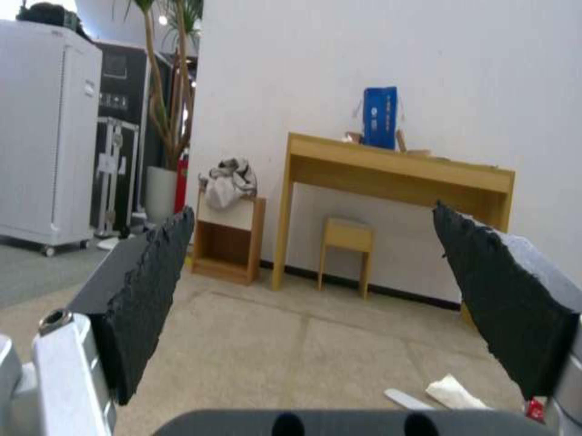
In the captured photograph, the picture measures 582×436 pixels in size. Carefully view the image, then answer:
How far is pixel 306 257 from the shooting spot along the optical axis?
7.611 ft

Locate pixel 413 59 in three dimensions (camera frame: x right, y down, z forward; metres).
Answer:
(0.903, -0.878, 2.164)

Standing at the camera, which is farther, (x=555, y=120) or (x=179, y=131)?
(x=179, y=131)

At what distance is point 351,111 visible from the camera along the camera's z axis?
2248 millimetres

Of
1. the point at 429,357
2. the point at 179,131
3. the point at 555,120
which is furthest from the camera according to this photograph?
the point at 179,131

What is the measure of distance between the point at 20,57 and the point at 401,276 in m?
2.67

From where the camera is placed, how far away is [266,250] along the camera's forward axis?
7.793 feet

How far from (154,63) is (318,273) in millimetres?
2143

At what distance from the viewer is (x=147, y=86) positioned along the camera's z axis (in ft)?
9.15

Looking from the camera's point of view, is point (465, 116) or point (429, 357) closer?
point (429, 357)

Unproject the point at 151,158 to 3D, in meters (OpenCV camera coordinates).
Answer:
(-1.369, -0.433, 2.892)

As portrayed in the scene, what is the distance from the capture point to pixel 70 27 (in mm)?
1751

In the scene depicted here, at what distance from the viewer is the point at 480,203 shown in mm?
1979

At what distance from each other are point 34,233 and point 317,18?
2194 millimetres

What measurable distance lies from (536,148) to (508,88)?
37.0 cm

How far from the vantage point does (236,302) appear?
1600mm

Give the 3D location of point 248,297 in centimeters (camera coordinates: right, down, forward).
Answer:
(-24.5, 34.5, 170.7)

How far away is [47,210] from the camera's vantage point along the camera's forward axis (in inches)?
69.10

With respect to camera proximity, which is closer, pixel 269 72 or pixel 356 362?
pixel 356 362

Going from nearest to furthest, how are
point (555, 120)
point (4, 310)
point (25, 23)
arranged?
1. point (4, 310)
2. point (25, 23)
3. point (555, 120)

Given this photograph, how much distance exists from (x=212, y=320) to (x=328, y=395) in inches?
24.45

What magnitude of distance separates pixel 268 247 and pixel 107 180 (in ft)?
4.33

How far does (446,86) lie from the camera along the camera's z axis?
2.13 m
